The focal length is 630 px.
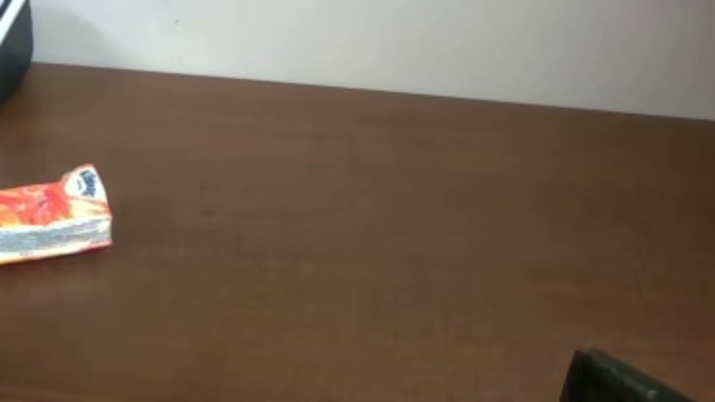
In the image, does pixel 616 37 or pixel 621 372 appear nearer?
pixel 621 372

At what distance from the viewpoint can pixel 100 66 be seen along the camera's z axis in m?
0.593

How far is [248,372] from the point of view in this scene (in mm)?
313

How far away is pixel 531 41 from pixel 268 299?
0.411 m

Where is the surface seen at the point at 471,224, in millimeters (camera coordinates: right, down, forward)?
(78, 15, 459)

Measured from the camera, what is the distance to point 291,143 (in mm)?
516

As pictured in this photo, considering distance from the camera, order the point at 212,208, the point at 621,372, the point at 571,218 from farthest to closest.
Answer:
the point at 571,218 > the point at 212,208 > the point at 621,372

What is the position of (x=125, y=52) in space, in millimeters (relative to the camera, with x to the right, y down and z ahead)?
(-231, -148, 588)

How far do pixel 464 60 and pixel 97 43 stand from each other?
36.6 cm

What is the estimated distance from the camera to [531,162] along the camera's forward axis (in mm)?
556

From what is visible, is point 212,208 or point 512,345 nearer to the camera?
point 512,345

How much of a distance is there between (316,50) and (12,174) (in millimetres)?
313

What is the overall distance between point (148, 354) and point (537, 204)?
1.026ft

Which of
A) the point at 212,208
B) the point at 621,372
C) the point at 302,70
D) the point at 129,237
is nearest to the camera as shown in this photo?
the point at 621,372

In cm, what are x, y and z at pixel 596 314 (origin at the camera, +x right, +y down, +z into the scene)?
(13.8, 6.6, 40.0)

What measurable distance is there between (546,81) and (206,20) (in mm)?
347

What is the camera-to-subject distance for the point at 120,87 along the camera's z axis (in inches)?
21.88

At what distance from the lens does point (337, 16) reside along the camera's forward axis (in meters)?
0.596

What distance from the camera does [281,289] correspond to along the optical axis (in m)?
0.367

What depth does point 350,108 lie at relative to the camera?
0.593 metres

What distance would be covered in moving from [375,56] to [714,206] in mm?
309

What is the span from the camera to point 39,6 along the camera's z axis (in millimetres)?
551

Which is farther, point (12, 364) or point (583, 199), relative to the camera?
point (583, 199)
